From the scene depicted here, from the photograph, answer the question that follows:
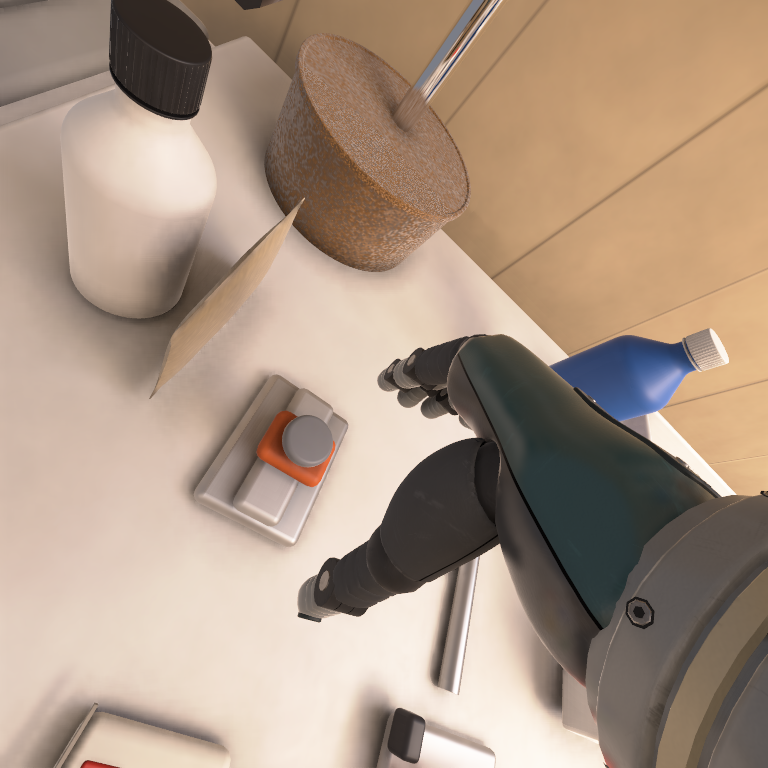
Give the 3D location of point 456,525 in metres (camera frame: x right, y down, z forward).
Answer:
(0.019, 0.036, 0.096)

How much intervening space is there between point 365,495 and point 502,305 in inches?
19.63

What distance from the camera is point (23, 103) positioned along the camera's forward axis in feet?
1.211

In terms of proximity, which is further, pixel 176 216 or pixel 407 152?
pixel 407 152

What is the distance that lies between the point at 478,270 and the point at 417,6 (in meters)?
0.410

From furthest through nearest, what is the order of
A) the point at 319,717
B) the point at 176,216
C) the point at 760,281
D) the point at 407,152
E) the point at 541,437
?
the point at 760,281 > the point at 407,152 > the point at 319,717 > the point at 176,216 > the point at 541,437

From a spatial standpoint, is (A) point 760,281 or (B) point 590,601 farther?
(A) point 760,281

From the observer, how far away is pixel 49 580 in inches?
9.64

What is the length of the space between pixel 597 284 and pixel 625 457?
875mm

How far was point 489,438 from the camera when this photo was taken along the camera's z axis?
101 mm

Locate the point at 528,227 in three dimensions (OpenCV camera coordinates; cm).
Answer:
(29.6, -32.0, 76.3)

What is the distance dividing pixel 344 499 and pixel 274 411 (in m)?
0.117

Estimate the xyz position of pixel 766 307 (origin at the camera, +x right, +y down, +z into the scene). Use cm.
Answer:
(75.7, -15.1, 73.8)

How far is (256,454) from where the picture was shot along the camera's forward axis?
0.336m

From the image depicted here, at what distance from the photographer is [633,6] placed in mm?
504

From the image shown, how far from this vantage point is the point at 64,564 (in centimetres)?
25.1

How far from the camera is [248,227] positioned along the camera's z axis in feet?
1.442

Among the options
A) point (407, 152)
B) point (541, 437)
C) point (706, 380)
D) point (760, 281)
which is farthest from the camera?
point (706, 380)

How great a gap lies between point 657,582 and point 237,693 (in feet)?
1.116

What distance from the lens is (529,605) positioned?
7.7 centimetres

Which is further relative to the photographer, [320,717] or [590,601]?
[320,717]

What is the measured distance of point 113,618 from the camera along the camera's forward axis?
256mm

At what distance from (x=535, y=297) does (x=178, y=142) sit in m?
0.818
